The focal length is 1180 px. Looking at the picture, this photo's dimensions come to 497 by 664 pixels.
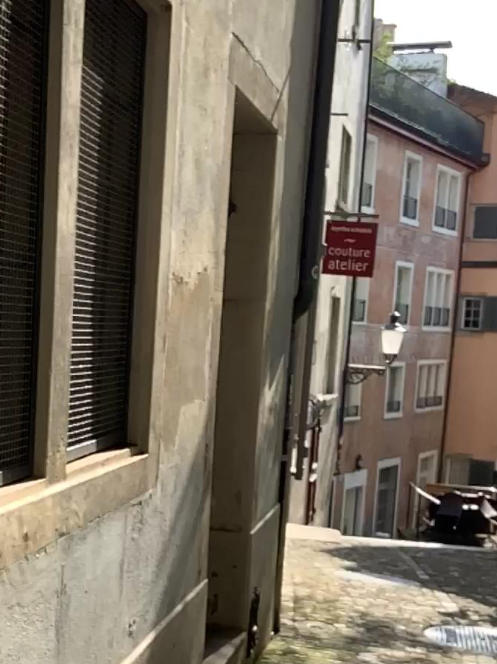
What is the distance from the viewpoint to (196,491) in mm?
4565

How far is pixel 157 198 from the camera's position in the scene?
3539mm

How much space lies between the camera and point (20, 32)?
8.22 feet

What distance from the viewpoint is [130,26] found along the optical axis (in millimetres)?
3397

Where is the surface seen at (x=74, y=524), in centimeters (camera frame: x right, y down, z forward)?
(-42, 47, 283)

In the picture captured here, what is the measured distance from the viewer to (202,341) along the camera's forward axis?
4332 mm

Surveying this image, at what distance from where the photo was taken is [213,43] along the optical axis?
13.4ft

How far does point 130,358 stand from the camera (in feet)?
11.3

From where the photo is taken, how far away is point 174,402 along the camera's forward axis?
3.90 metres

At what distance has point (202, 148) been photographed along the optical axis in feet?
13.2
